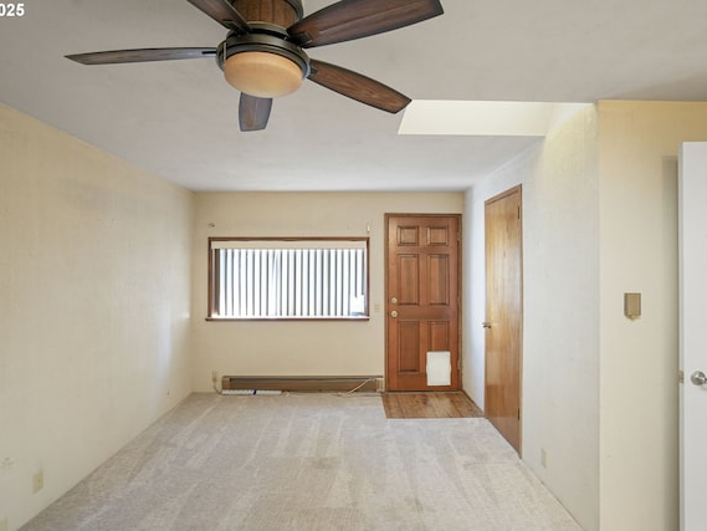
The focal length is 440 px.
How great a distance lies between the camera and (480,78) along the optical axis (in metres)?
1.96

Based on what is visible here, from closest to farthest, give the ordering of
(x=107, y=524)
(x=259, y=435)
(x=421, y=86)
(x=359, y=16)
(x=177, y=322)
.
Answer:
1. (x=359, y=16)
2. (x=421, y=86)
3. (x=107, y=524)
4. (x=259, y=435)
5. (x=177, y=322)

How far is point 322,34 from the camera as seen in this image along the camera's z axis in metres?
1.23

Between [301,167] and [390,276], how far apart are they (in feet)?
6.12

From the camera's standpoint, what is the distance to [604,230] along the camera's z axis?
2190mm

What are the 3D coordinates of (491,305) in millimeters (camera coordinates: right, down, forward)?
(1261, 362, 3961)

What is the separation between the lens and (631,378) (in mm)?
2179

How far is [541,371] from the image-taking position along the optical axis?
9.44 feet

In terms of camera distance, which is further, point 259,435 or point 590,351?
point 259,435

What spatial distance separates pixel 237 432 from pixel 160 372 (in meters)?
1.03

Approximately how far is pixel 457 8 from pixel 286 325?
13.6ft

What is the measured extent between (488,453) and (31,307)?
126 inches

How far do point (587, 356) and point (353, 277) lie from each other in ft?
10.4

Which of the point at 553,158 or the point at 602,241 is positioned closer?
the point at 602,241

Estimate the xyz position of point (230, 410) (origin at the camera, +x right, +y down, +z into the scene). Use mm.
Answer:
(-1218, 1443, 4383)

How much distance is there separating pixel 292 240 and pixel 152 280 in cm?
160

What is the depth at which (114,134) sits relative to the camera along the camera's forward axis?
2.87m

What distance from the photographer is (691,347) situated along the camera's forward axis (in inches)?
79.6

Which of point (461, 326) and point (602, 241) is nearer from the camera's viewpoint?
point (602, 241)

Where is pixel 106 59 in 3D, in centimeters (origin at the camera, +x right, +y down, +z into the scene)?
(-74, -62, 134)

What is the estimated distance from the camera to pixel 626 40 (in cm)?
161

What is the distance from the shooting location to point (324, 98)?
2.20 metres

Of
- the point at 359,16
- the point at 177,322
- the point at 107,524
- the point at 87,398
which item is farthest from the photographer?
the point at 177,322
